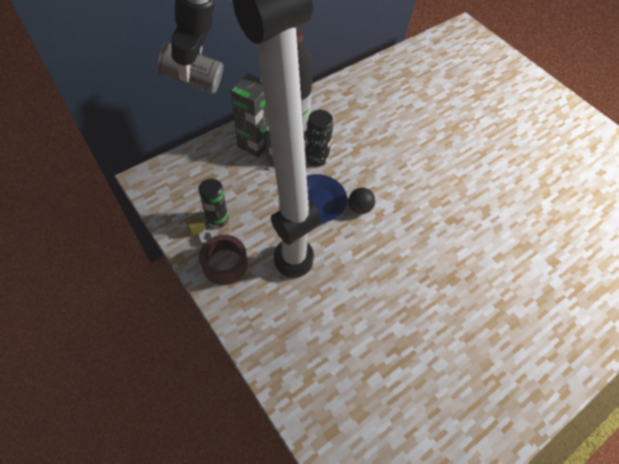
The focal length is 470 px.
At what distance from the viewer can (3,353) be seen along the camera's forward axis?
1774 mm

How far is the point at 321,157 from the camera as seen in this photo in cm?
118.3

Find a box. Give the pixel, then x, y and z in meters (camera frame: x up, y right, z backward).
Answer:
(250,115), at (0.276, -0.141, -1.104)

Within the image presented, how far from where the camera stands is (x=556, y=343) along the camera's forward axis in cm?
100.9

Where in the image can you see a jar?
(318, 137)

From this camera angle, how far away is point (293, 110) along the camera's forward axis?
690 mm

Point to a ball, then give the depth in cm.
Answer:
[362,200], 110.0 cm

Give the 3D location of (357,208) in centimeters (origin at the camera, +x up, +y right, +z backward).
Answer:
(5.6, 11.4, -111.0)

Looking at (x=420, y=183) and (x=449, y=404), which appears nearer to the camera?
(x=449, y=404)

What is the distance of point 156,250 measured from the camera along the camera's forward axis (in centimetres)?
195.3

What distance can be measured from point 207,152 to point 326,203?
1.138 ft

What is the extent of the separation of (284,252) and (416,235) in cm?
33.7

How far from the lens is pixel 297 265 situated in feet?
3.392

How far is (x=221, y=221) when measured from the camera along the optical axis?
1091 millimetres

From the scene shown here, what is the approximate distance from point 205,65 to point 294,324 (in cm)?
56.5

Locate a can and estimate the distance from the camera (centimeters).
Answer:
[198,72], 93.5 centimeters

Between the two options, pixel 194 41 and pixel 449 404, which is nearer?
pixel 194 41

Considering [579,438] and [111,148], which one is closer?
[579,438]

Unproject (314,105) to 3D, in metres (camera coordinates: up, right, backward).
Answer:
(0.361, 0.015, -1.335)

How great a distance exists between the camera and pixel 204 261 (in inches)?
39.87

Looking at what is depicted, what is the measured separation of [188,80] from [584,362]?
3.325 ft
